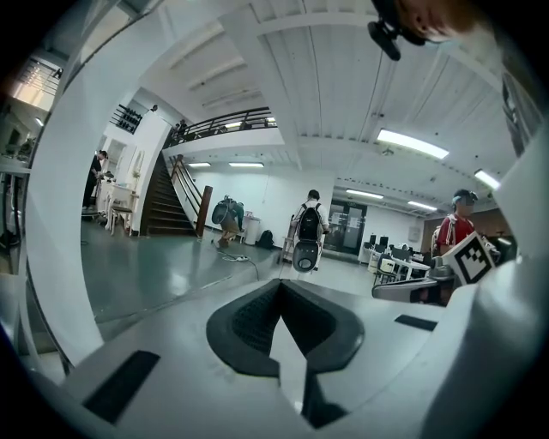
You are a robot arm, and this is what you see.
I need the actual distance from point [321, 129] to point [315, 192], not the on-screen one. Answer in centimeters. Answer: Just about 126.1 centimeters.
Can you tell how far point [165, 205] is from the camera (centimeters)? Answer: Approximately 259.7 centimeters.
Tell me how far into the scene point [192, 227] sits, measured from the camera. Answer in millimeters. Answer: About 2972 millimeters.
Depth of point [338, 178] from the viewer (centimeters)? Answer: Estimated at 401.7 centimeters.
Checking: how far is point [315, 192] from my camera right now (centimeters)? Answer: The depth is 195.2 centimeters.
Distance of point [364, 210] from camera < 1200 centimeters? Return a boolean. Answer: True
